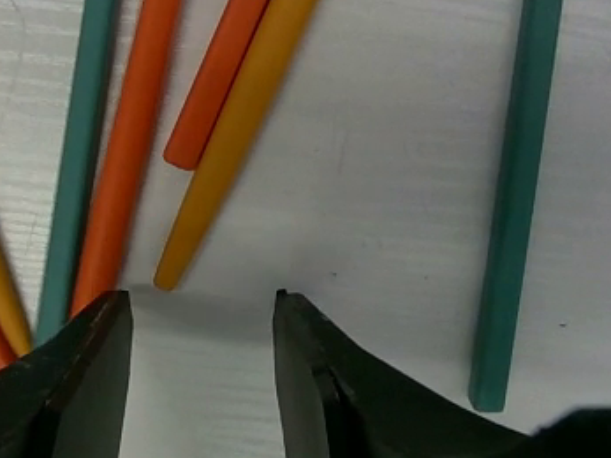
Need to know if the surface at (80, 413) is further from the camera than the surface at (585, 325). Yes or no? no
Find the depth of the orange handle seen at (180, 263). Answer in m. ~0.146 meters
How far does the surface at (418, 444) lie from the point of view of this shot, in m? ~0.071 meters
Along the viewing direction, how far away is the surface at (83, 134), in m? ~0.135 meters
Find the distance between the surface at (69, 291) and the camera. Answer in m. ~0.149 meters
